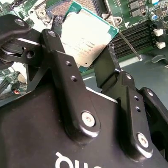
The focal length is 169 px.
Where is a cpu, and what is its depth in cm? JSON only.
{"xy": [88, 36], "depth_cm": 14.7}
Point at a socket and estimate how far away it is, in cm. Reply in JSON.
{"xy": [87, 0], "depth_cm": 19.7}
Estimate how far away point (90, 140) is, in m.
0.066
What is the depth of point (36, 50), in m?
0.110
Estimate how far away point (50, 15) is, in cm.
20.7
